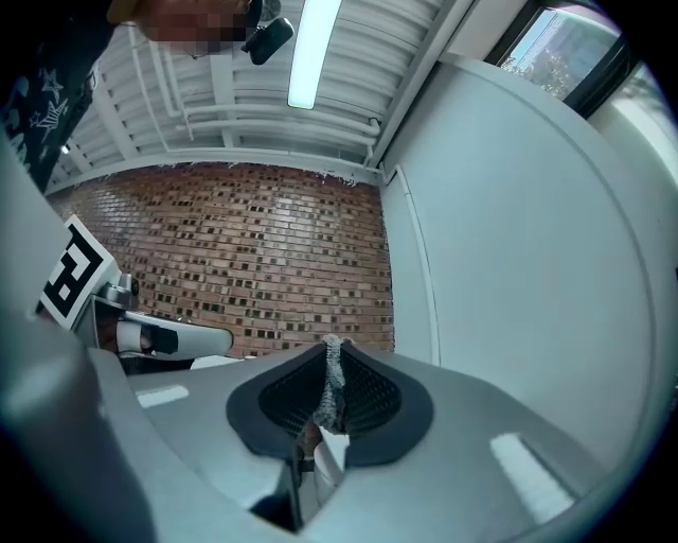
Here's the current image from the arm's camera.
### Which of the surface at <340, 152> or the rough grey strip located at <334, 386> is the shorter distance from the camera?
The rough grey strip located at <334, 386>.

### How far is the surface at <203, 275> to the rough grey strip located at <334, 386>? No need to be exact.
116 cm.

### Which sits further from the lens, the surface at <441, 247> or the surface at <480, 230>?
The surface at <441, 247>.

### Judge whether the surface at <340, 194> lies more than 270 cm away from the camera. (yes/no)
No.

